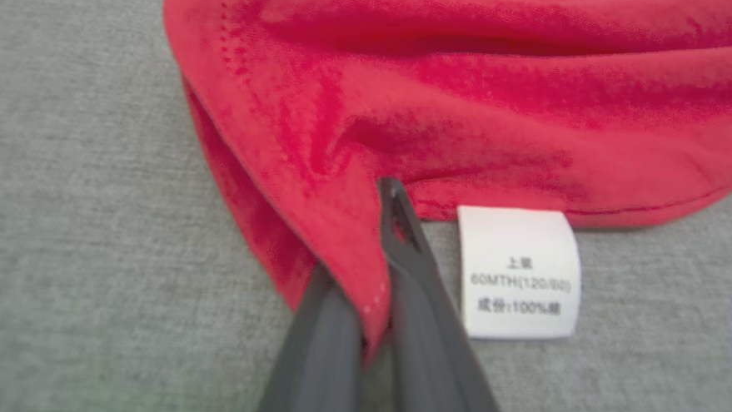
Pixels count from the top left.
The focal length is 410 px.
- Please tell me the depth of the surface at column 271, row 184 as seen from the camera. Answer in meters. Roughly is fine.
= 0.09
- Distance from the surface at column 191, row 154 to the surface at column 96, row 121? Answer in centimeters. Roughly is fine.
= 3
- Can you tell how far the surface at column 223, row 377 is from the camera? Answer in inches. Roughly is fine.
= 3
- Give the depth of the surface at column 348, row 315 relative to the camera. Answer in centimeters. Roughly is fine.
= 7
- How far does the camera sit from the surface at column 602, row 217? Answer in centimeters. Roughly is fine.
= 11
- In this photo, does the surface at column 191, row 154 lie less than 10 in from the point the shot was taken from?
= yes
